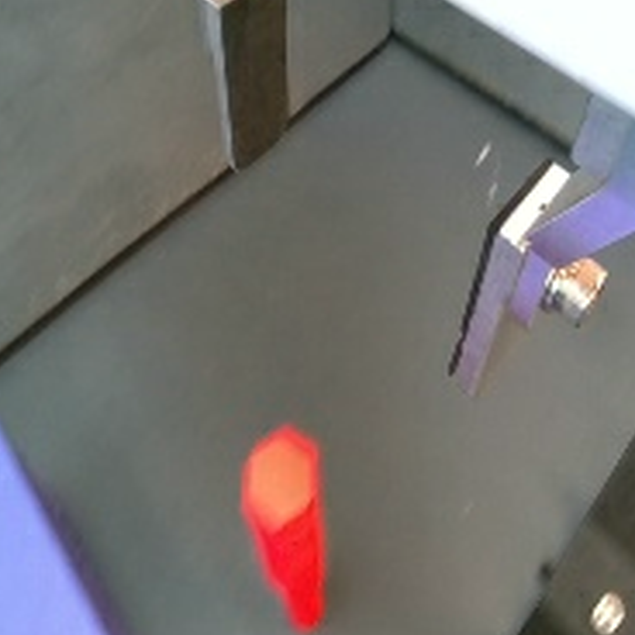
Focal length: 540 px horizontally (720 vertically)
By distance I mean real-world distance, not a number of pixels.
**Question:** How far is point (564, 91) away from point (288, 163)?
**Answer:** Close to 19.1 centimeters.

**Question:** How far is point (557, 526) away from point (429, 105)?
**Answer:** Close to 25.0 centimeters.

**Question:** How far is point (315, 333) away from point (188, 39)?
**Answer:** Close to 17.2 centimeters.

